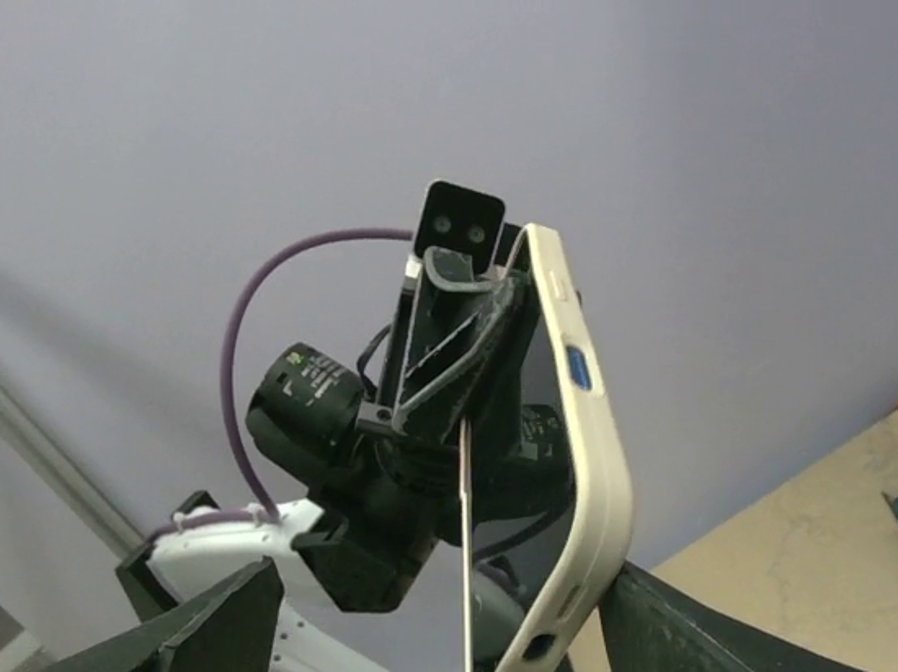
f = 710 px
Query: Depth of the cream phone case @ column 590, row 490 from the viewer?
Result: about 133 mm
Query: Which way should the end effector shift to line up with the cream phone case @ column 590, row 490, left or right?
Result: right
